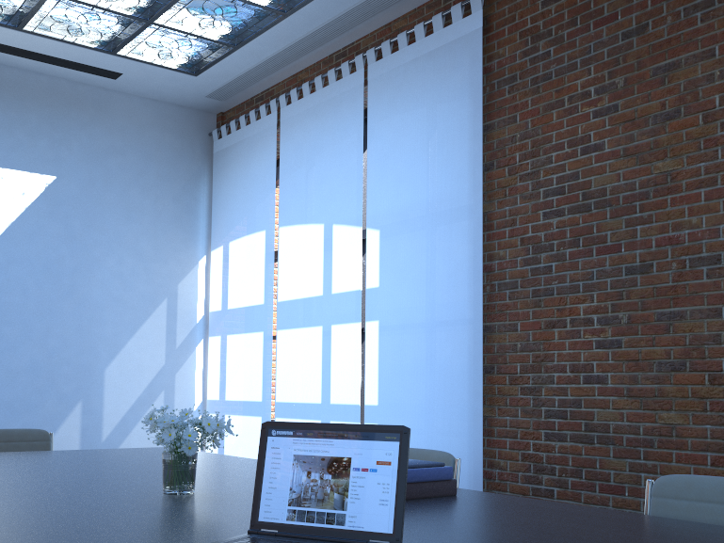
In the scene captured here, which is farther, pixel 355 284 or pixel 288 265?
pixel 288 265

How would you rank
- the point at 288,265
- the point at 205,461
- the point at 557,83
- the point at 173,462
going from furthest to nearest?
the point at 288,265 > the point at 557,83 > the point at 205,461 > the point at 173,462

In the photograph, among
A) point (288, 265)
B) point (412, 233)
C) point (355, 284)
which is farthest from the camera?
point (288, 265)

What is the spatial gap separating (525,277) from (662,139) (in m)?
1.14

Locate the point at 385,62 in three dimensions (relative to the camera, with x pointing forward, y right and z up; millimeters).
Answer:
(6360, 175, 1561)

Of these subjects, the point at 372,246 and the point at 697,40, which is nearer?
the point at 697,40

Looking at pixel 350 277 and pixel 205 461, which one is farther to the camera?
pixel 350 277

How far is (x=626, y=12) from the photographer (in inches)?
188

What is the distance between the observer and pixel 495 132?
548 cm

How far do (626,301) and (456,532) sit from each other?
2.77 m

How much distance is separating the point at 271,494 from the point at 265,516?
0.17ft

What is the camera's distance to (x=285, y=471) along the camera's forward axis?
1.95m

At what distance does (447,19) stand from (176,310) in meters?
3.91

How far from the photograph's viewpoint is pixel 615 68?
478 centimetres

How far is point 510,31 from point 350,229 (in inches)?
75.1

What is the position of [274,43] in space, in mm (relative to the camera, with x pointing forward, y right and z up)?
(6957, -719, 1863)

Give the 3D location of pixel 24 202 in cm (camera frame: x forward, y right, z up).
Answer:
(741, -299, 61)

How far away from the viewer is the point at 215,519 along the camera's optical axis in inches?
89.0

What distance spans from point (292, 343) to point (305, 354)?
23cm

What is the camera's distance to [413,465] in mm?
2756

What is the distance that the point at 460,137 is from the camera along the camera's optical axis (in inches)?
221

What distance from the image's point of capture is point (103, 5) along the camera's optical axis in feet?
20.8

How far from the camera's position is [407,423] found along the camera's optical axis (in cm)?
576
